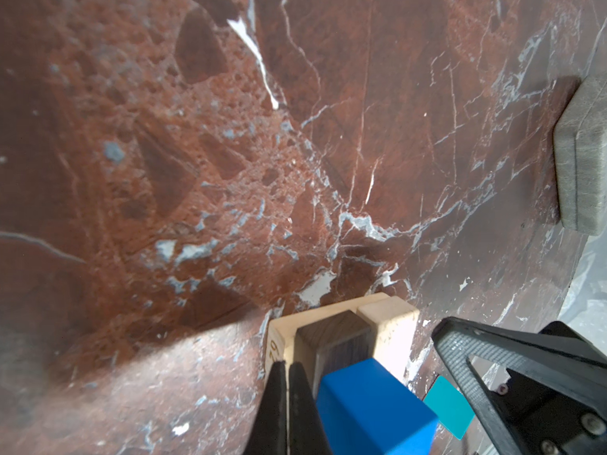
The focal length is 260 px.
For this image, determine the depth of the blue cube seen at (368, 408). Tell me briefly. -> Roughly 89 mm from the viewpoint.
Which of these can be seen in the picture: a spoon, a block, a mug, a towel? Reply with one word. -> Block
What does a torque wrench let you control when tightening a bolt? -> How much turning force is applied
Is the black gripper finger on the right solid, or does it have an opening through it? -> It has an opening
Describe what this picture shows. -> A close view from a gripper shows a reddish-brown veined stone surface with a few blocks near the bottom, a grey object at the right edge, and dark gripper parts in front.
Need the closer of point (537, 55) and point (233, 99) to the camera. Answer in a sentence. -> Point (233, 99) is nearer the lens.
